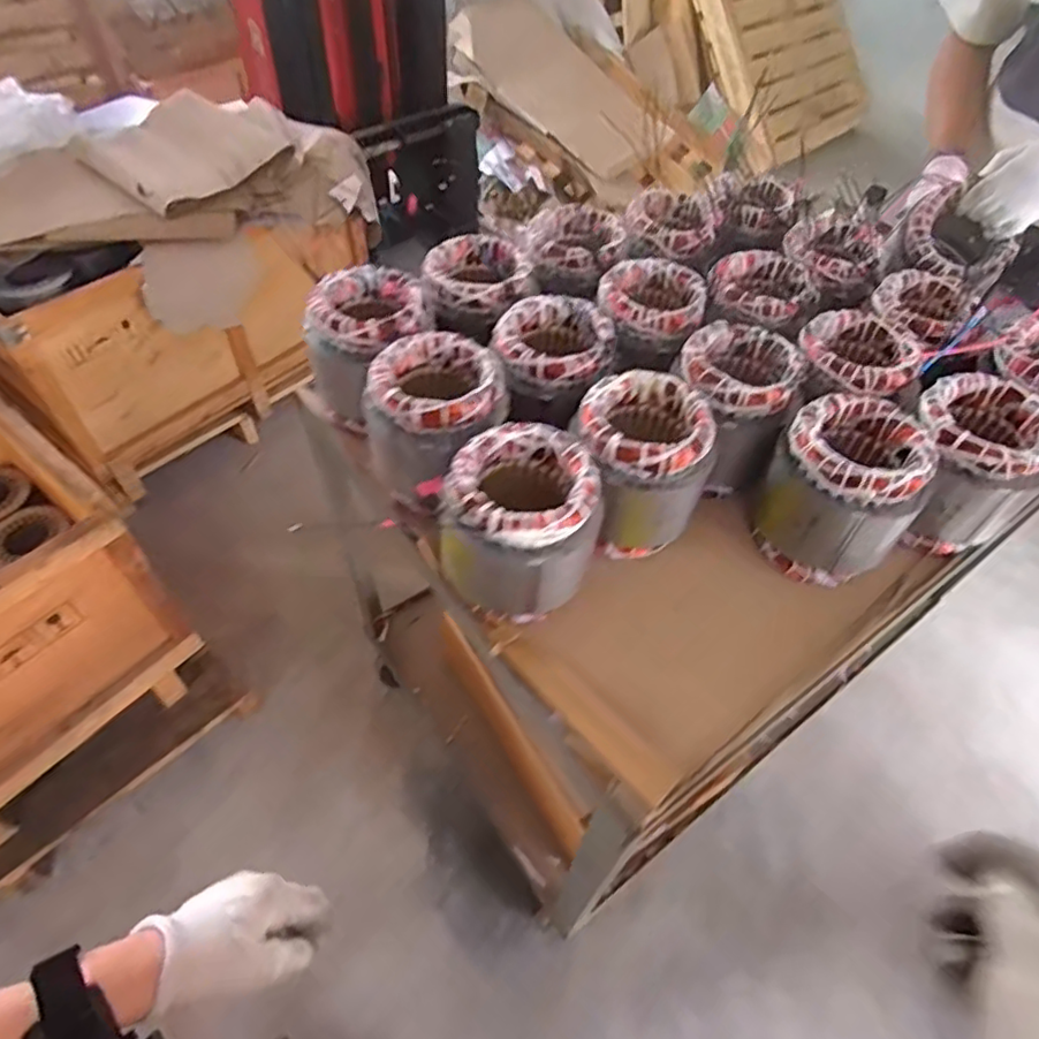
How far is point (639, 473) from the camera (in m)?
0.65
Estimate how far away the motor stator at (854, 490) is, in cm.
69.9
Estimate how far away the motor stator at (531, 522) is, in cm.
63.9
